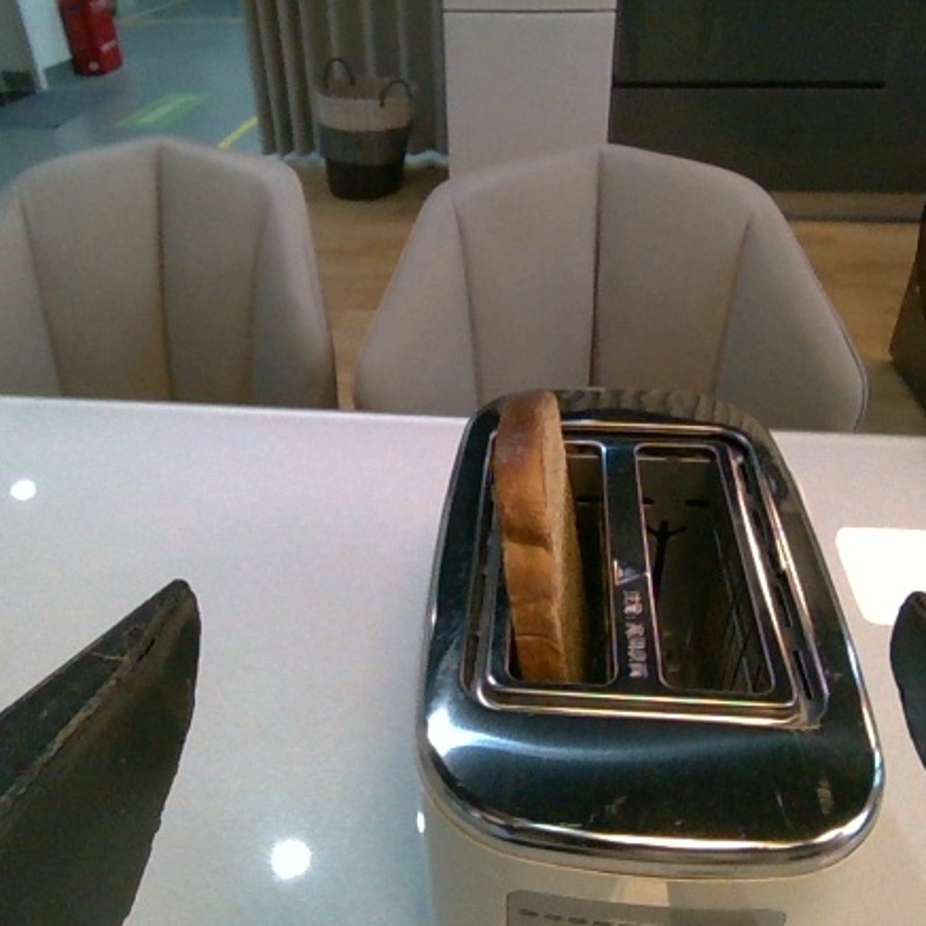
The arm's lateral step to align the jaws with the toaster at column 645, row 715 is 5 cm to the right.
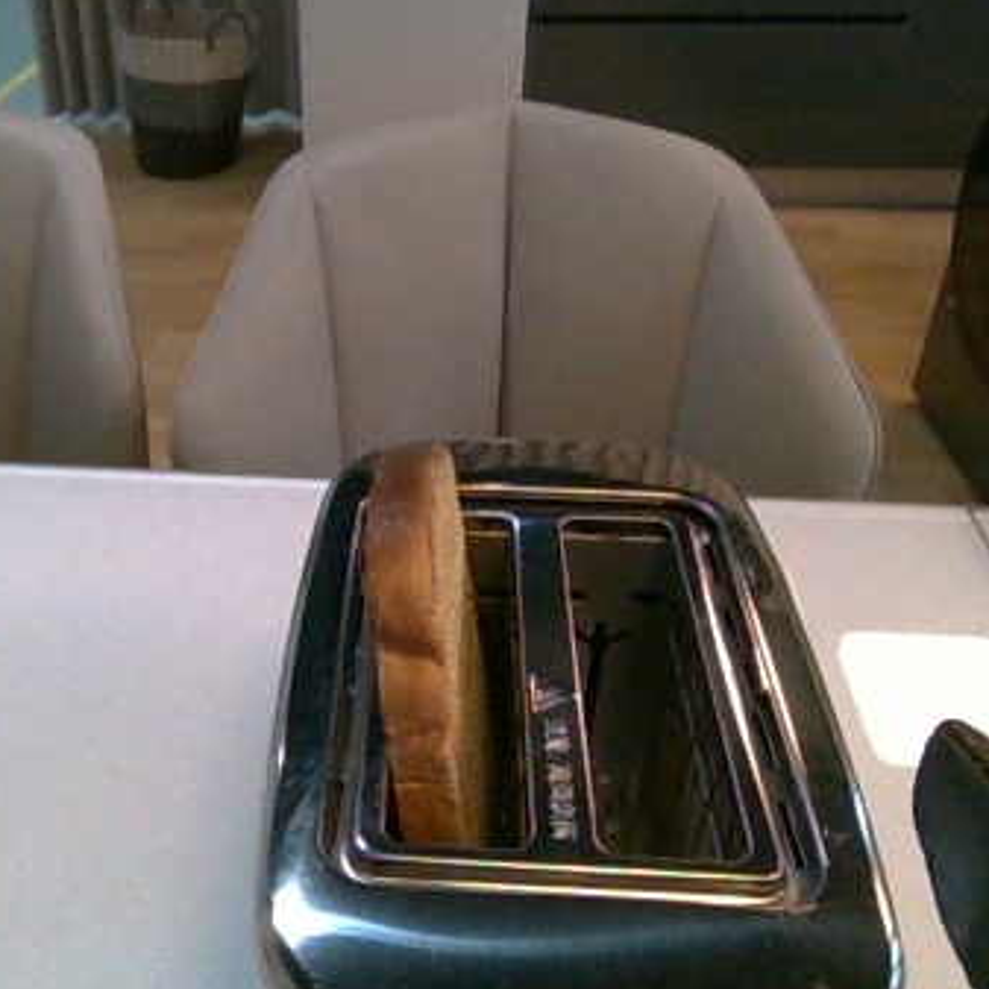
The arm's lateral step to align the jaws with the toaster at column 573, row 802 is 5 cm to the right.
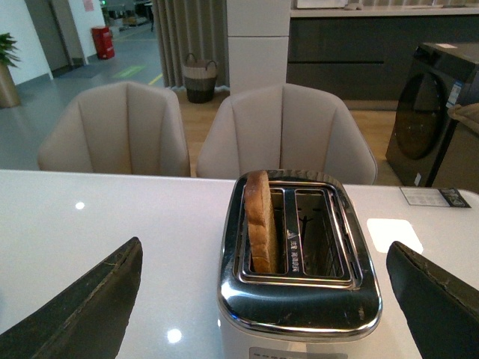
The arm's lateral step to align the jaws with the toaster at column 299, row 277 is 5 cm to the right.
